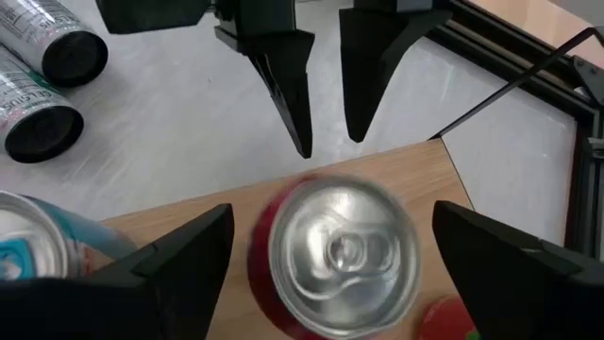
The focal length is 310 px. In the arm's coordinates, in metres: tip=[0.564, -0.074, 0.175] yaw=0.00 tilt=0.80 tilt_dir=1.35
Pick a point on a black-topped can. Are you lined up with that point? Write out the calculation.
Black-topped can: pixel (47, 37)
Going straight down, the gripper lands at: (269, 269)
Gap right in the image: about -0.182 m
Gap up in the image: about 0.153 m
Image right, in the arm's axes = (cos(yaw), sin(yaw)) = (cos(0.00), sin(0.00)) = (1.000, 0.000)
Image up, in the arm's axes = (-sin(yaw), cos(yaw)) = (0.000, 1.000)
Move = gap right * image right + gap up * image up = -0.182 * (1.000, 0.000) + 0.153 * (0.000, 1.000) = (-0.182, 0.153) m
Target = tip + move = (0.564, -0.074) + (-0.182, 0.153) = (0.382, 0.079) m
Length of the move = sqrt((-0.182)^2 + 0.153^2) = 0.238 m
Lined up (within 0.02 m)? 0.238 >= 0.02, so no
